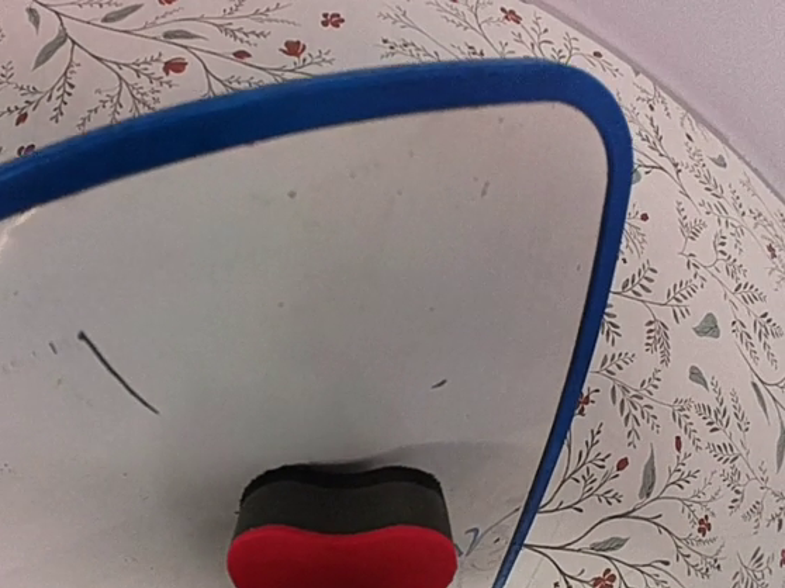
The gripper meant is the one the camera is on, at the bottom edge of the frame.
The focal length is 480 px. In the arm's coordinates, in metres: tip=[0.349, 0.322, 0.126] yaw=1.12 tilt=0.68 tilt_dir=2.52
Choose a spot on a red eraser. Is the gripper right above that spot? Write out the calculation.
Red eraser: pixel (342, 559)
Spot straight below the gripper: (343, 580)
Offset right in the picture ~ -0.004 m
Offset up in the picture ~ 0.011 m
Picture right, in the arm's axes = (cos(yaw), sin(yaw)) = (cos(1.12), sin(1.12)) = (0.436, 0.900)
Picture up, in the arm's axes = (-sin(yaw), cos(yaw)) = (-0.900, 0.436)
Move = offset right * picture right + offset up * picture up = -0.004 * (0.436, 0.900) + 0.011 * (-0.900, 0.436) = (-0.012, 0.001) m
New position = tip + move = (0.349, 0.322) + (-0.012, 0.001) = (0.337, 0.323) m
Distance to move = sqrt((-0.012)**2 + 0.001**2) = 0.012 m
Lined up (within 0.02 m)? 0.012 < 0.02, so yes
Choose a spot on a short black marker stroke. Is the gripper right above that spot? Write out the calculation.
Short black marker stroke: pixel (116, 376)
Spot straight below the gripper: (343, 580)
Offset right in the picture ~ -0.037 m
Offset up in the picture ~ 0.039 m
Picture right, in the arm's axes = (cos(yaw), sin(yaw)) = (cos(1.12), sin(1.12)) = (0.436, 0.900)
Picture up, in the arm's axes = (-sin(yaw), cos(yaw)) = (-0.900, 0.436)
Move = offset right * picture right + offset up * picture up = -0.037 * (0.436, 0.900) + 0.039 * (-0.900, 0.436) = (-0.051, -0.016) m
New position = tip + move = (0.349, 0.322) + (-0.051, -0.016) = (0.298, 0.306) m
Distance to move = sqrt((-0.051)**2 + (-0.016)**2) = 0.053 m
Lined up (within 0.02 m)? 0.053 >= 0.02, so no
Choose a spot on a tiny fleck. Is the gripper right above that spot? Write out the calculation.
Tiny fleck: pixel (438, 384)
Spot straight below the gripper: (343, 580)
Offset right in the picture ~ 0.013 m
Offset up in the picture ~ 0.040 m
Picture right, in the arm's axes = (cos(yaw), sin(yaw)) = (cos(1.12), sin(1.12)) = (0.436, 0.900)
Picture up, in the arm's axes = (-sin(yaw), cos(yaw)) = (-0.900, 0.436)
Move = offset right * picture right + offset up * picture up = 0.013 * (0.436, 0.900) + 0.040 * (-0.900, 0.436) = (-0.030, 0.029) m
New position = tip + move = (0.349, 0.322) + (-0.030, 0.029) = (0.319, 0.351) m
Distance to move = sqrt((-0.030)**2 + 0.029**2) = 0.042 m
Lined up (within 0.02 m)? 0.042 >= 0.02, so no
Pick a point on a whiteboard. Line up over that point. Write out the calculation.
Whiteboard: pixel (307, 267)
Spot straight below the gripper: (343, 580)
Offset right in the picture ~ -0.010 m
Offset up in the picture ~ 0.053 m
Picture right, in the arm's axes = (cos(yaw), sin(yaw)) = (cos(1.12), sin(1.12)) = (0.436, 0.900)
Picture up, in the arm's axes = (-sin(yaw), cos(yaw)) = (-0.900, 0.436)
Move = offset right * picture right + offset up * picture up = -0.010 * (0.436, 0.900) + 0.053 * (-0.900, 0.436) = (-0.052, 0.014) m
New position = tip + move = (0.349, 0.322) + (-0.052, 0.014) = (0.297, 0.336) m
Distance to move = sqrt((-0.052)**2 + 0.014**2) = 0.054 m
Lined up to begin with (within 0.02 m)? 0.054 >= 0.02, so no
